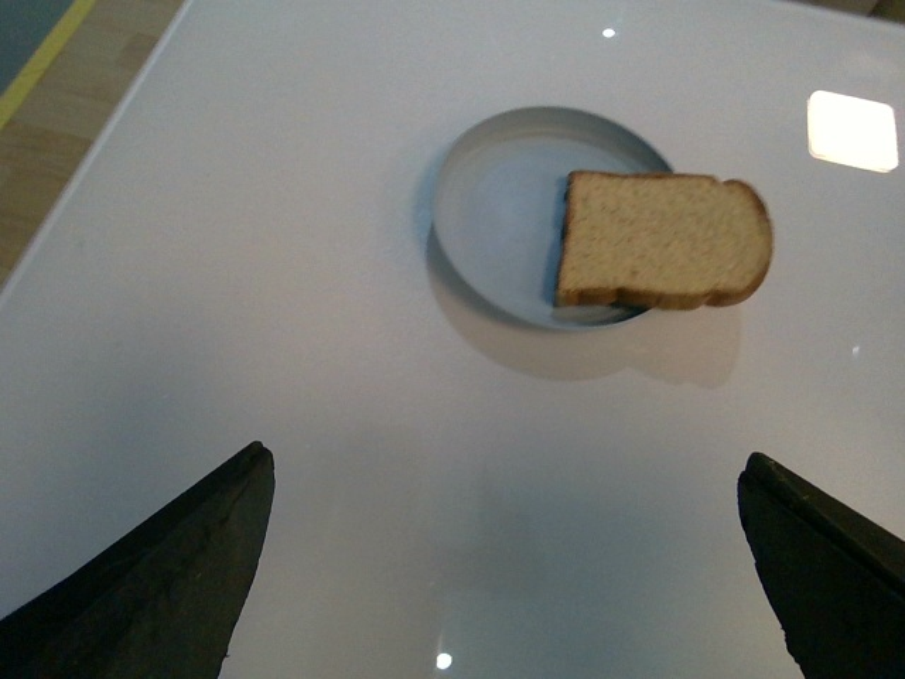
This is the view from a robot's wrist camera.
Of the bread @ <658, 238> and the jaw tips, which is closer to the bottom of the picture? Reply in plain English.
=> The jaw tips are nearer the bottom of the picture than the bread @ <658, 238>.
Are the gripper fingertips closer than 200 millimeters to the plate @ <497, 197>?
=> No.
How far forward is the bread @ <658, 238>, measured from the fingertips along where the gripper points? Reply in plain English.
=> 293 millimeters.
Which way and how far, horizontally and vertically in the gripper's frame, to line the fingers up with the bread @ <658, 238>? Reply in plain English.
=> Move 133 millimeters right and 58 millimeters down.
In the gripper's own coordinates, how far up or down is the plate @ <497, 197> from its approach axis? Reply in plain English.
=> The gripper should go 48 millimeters down.
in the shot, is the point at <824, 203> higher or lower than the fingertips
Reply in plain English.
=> In the shot, the point at <824, 203> appears higher than the fingertips.
